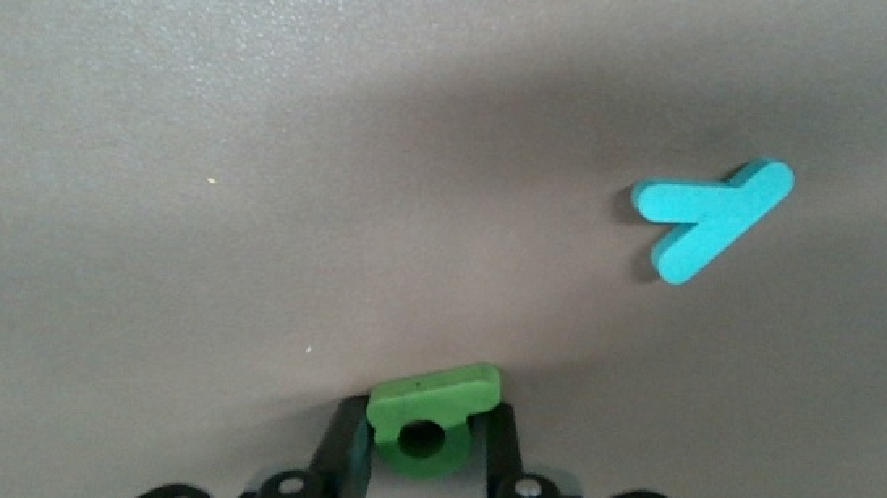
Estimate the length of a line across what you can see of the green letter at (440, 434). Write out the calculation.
Physical size ≈ 2.4 cm
Edges: (429, 374), (448, 473)
Size in the image = √((448 − 429)² + (473 − 374)²) = 101 px
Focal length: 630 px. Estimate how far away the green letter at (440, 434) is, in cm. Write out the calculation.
Distance = focal length × physical size ÷ size in the image = 630 × 2.4 ÷ 101 = 15.0 cm
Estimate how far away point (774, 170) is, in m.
0.133
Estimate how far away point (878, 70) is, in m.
0.134
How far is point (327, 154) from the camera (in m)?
0.142
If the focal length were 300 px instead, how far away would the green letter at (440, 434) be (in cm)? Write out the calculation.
Distance = focal length × physical size ÷ size in the image = 300 × 2.4 ÷ 101 = 7.1 cm
